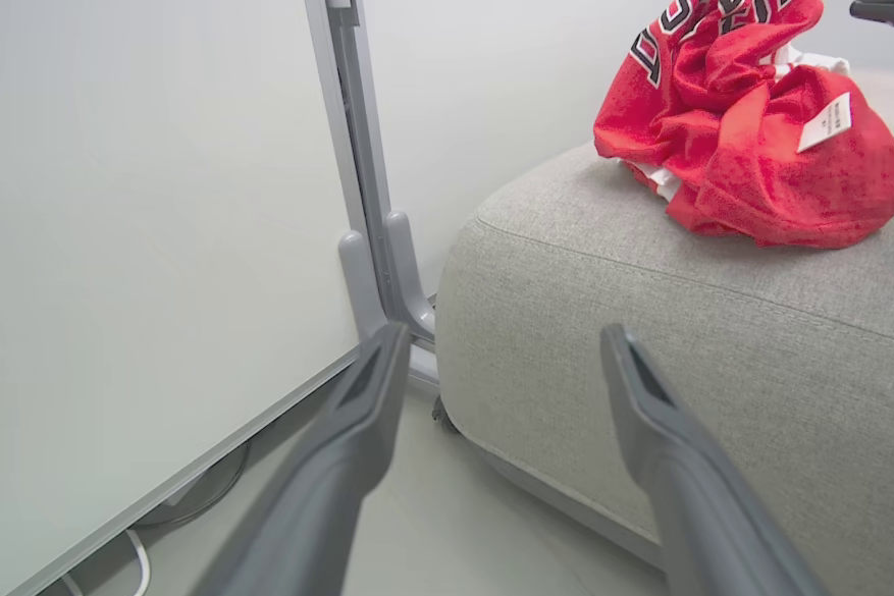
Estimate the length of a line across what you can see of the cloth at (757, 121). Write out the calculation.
Actual size ≈ 21.2 cm
Edges: (655, 19), (869, 233)
Size in the image = sqrt((869 - 655)^2 + (233 - 19)^2) = 303 px
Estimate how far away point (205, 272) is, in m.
0.487
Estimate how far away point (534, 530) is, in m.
0.540
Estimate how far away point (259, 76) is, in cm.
47.9
